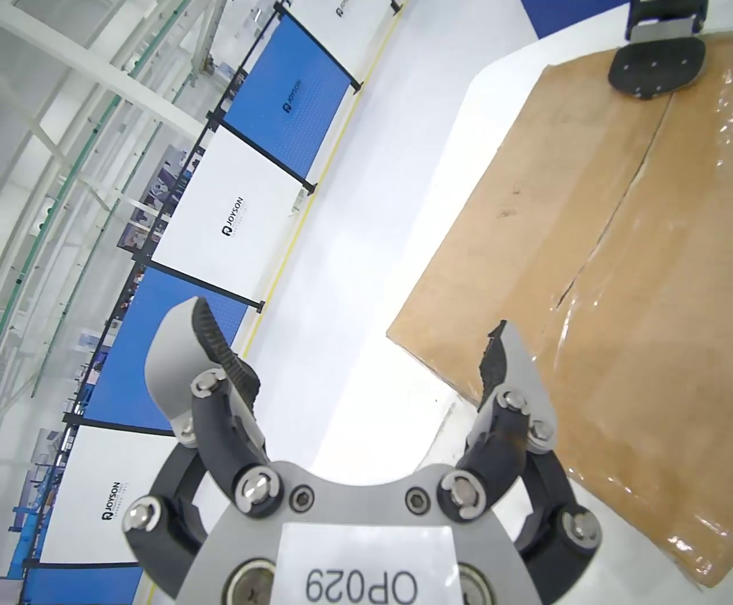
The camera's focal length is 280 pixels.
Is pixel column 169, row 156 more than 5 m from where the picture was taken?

yes

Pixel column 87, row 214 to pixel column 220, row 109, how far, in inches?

251.5 in

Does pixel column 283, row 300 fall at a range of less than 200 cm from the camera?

no

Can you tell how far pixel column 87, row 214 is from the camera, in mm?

6084 mm

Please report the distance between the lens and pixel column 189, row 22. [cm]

592.4 cm

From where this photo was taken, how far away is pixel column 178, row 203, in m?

2.318 m

